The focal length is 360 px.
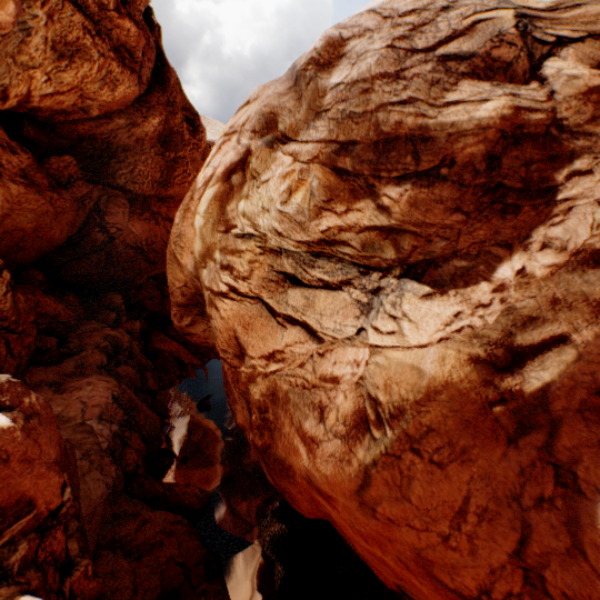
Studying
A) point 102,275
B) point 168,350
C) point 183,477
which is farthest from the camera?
point 168,350

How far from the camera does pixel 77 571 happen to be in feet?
32.5

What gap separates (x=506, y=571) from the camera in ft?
26.7

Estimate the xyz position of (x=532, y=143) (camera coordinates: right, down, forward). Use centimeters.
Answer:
(629, -420, 1005)

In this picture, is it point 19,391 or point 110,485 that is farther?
point 110,485

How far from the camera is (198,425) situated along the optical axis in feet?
109

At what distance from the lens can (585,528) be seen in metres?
7.73

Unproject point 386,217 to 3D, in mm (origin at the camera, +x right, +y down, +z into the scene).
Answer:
(2743, -2628, 11633)

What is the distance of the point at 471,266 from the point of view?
33.5 ft

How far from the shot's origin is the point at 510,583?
8.13 m

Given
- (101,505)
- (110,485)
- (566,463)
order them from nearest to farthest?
(566,463), (101,505), (110,485)

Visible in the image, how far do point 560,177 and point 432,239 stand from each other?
3328mm

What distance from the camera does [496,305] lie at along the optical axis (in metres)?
9.50

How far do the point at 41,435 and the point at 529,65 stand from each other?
17950 mm

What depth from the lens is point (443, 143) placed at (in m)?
10.8

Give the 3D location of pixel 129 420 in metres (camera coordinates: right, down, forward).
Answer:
(-11.59, 8.21, 23.40)

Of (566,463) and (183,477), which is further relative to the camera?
(183,477)

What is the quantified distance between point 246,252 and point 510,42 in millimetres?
10780

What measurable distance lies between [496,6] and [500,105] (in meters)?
5.23

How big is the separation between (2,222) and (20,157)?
4966 millimetres

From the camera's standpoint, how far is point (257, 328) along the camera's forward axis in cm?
1249

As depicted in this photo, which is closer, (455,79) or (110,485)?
(455,79)

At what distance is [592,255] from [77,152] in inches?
1279
